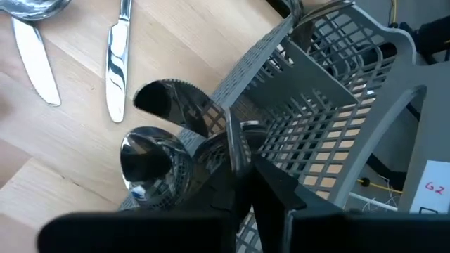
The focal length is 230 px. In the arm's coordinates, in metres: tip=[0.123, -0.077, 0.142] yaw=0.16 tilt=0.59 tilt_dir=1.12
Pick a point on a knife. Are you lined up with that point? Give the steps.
Knife: at (29, 39)
Going straight down, the gripper lands at: (182, 155)
Offset right in the picture ≈ -0.148 m
Offset up in the picture ≈ 0.108 m
Picture right, in the arm's axes = (cos(yaw), sin(yaw)) = (cos(0.16), sin(0.16)) = (0.987, 0.159)
Picture up, in the arm's axes = (-sin(yaw), cos(yaw)) = (-0.159, 0.987)
Move = offset right × picture right + offset up × picture up = -0.148 × (0.987, 0.159) + 0.108 × (-0.159, 0.987) = (-0.163, 0.083) m
New position = tip + move = (0.123, -0.077) + (-0.163, 0.083) = (-0.040, 0.006) m
Distance to move = √((-0.163)² + 0.083²) = 0.183 m
Lined up (within 0.02 m)? 0.183 ≥ 0.02, so no
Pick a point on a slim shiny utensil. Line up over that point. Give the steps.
Slim shiny utensil: at (169, 98)
Going straight down, the gripper lands at: (182, 155)
Offset right in the picture ≈ -0.036 m
Offset up in the picture ≈ 0.030 m
Picture right, in the arm's axes = (cos(yaw), sin(yaw)) = (cos(0.16), sin(0.16)) = (0.987, 0.159)
Picture up, in the arm's axes = (-sin(yaw), cos(yaw)) = (-0.159, 0.987)
Move = offset right × picture right + offset up × picture up = -0.036 × (0.987, 0.159) + 0.030 × (-0.159, 0.987) = (-0.040, 0.024) m
New position = tip + move = (0.123, -0.077) + (-0.040, 0.024) = (0.083, -0.053) m
Distance to move = √((-0.040)² + 0.024²) = 0.047 m
Lined up before the move (within 0.02 m)? 0.047 ≥ 0.02, so no
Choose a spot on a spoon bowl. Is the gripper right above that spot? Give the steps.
Spoon bowl: at (27, 11)
Going straight down, the gripper lands at: (182, 155)
Offset right in the picture ≈ -0.146 m
Offset up in the picture ≈ 0.127 m
Picture right, in the arm's axes = (cos(yaw), sin(yaw)) = (cos(0.16), sin(0.16)) = (0.987, 0.159)
Picture up, in the arm's axes = (-sin(yaw), cos(yaw)) = (-0.159, 0.987)
Move = offset right × picture right + offset up × picture up = -0.146 × (0.987, 0.159) + 0.127 × (-0.159, 0.987) = (-0.164, 0.102) m
New position = tip + move = (0.123, -0.077) + (-0.164, 0.102) = (-0.041, 0.025) m
Distance to move = √((-0.164)² + 0.102²) = 0.193 m
Lined up (within 0.02 m)? 0.193 ≥ 0.02, so no
